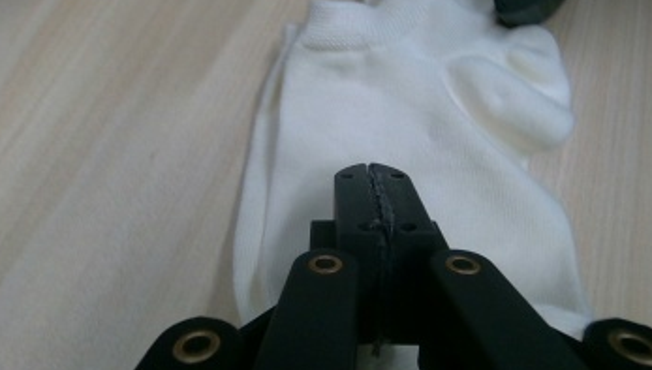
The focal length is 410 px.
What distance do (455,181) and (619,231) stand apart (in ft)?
0.232

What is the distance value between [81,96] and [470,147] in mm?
116

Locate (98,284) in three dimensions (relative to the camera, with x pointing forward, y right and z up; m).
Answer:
(0.110, -0.060, -0.026)

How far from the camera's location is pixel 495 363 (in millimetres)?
49

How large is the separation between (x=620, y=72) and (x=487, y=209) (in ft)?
0.336

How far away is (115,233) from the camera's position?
114 millimetres

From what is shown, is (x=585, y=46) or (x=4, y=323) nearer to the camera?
(x=4, y=323)

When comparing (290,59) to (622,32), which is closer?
(290,59)

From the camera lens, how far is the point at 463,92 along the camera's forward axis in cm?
11.2

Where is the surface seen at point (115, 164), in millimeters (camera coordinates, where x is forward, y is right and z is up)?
(120, -62, 6)

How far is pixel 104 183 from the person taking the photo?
118 millimetres

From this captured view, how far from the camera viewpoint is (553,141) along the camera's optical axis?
12.3 cm

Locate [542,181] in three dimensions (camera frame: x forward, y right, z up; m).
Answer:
(0.135, 0.072, 0.001)

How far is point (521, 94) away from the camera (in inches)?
4.48

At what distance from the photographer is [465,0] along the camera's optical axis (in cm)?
12.9

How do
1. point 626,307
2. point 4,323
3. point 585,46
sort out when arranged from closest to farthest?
point 4,323
point 626,307
point 585,46

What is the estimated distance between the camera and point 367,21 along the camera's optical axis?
11.1 cm

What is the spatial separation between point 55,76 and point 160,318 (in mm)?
82

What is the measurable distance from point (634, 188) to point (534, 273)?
0.228 ft

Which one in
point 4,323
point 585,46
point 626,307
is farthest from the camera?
point 585,46

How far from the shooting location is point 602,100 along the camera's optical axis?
14.9 centimetres

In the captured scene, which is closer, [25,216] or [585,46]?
[25,216]

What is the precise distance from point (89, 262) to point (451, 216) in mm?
97
